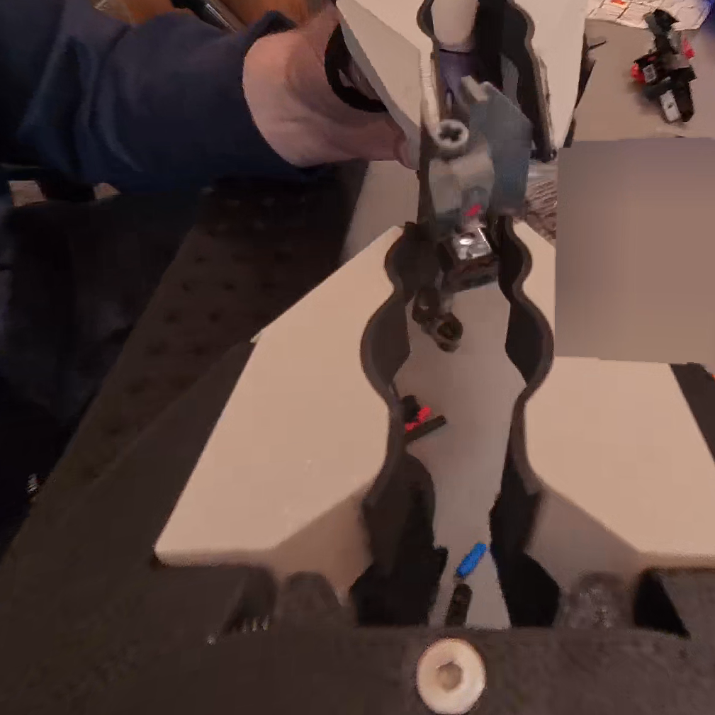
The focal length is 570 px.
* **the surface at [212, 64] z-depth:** 34.7 cm
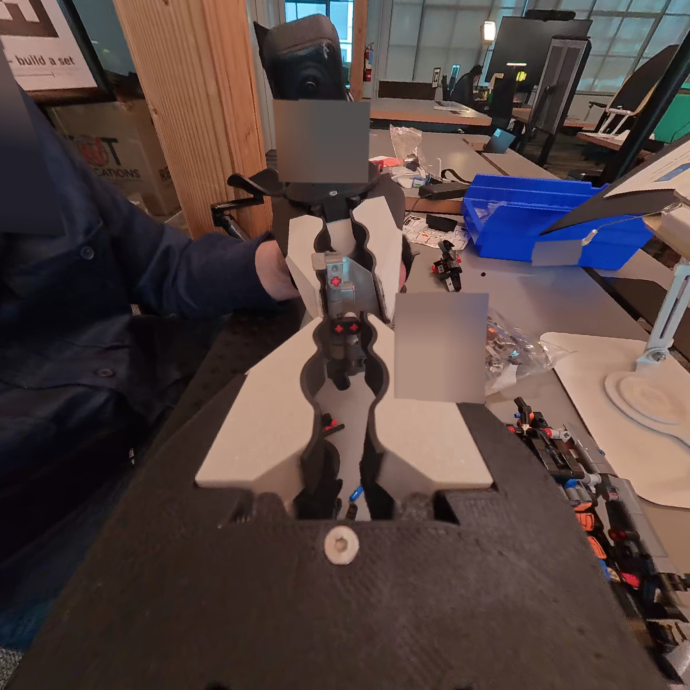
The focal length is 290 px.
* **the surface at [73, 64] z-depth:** 54.7 cm
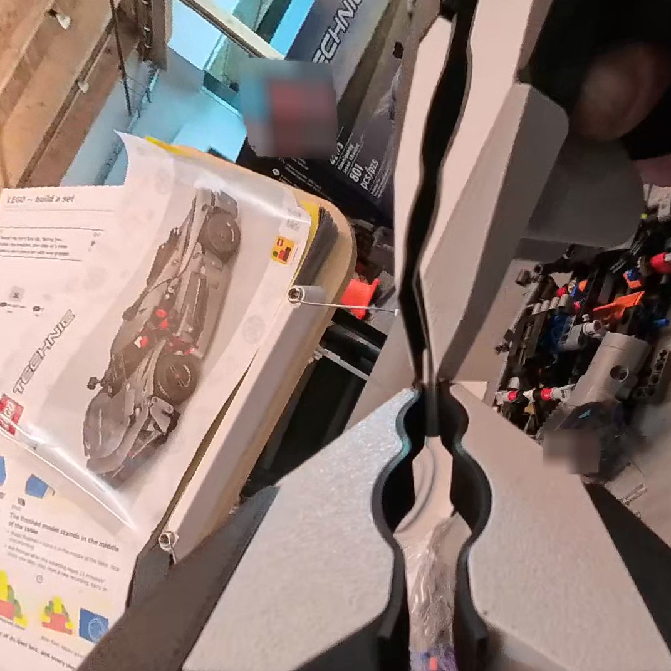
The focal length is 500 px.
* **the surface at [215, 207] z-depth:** 42.6 cm
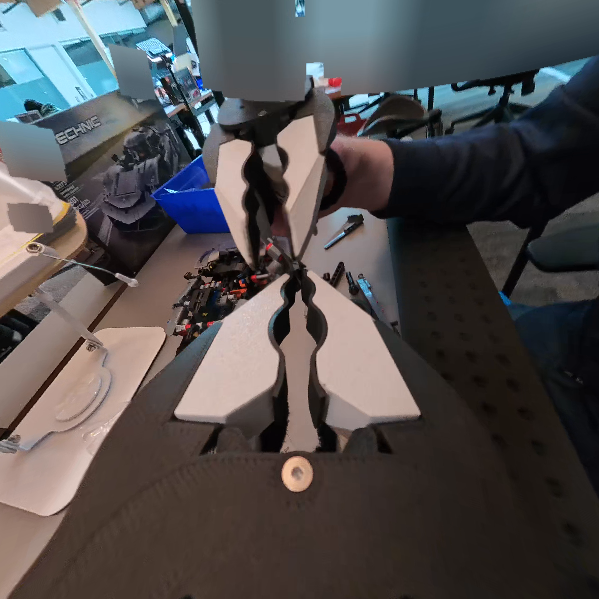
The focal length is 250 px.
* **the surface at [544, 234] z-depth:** 120.2 cm
